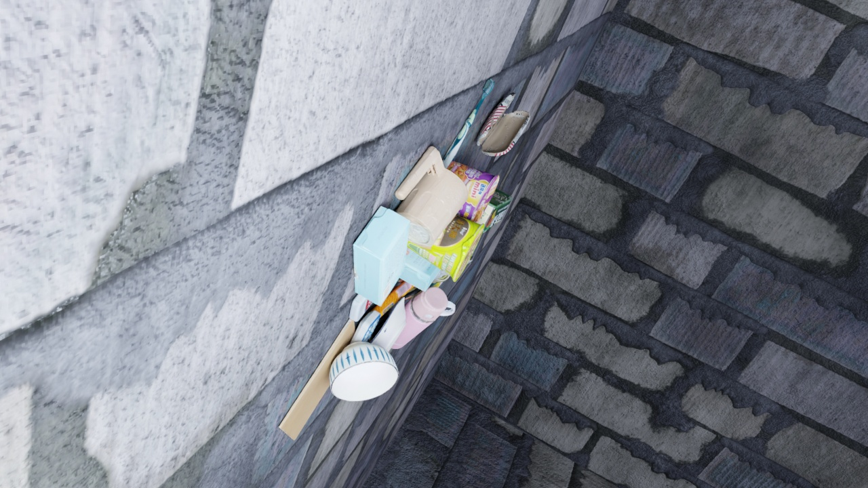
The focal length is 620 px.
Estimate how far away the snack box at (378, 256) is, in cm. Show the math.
Edge pixels: (404, 217), (356, 293)
True span: about 13.3 cm
Span in pixels = sqrt((404 - 356)^2 + (293 - 217)^2) = 90 px
Distance = focal length * true span / span in pixels = 620 * 13.3 / 90 = 91.6 cm
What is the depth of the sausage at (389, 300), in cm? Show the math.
Edge pixels: (375, 311), (408, 283)
True span: about 8.3 cm
Span in pixels = sqrt((408 - 375)^2 + (311 - 283)^2) = 43 px
Distance = focal length * true span / span in pixels = 620 * 8.3 / 43 = 119.7 cm
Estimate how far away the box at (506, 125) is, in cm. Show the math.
Edge pixels: (514, 94), (477, 145)
True span: about 13.1 cm
Span in pixels = sqrt((514 - 477)^2 + (145 - 94)^2) = 63 px
Distance = focal length * true span / span in pixels = 620 * 13.1 / 63 = 128.9 cm
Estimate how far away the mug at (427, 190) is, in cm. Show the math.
Edge pixels: (457, 175), (408, 240)
True span: about 12.6 cm
Span in pixels = sqrt((457 - 408)^2 + (240 - 175)^2) = 81 px
Distance = focal length * true span / span in pixels = 620 * 12.6 / 81 = 96.4 cm
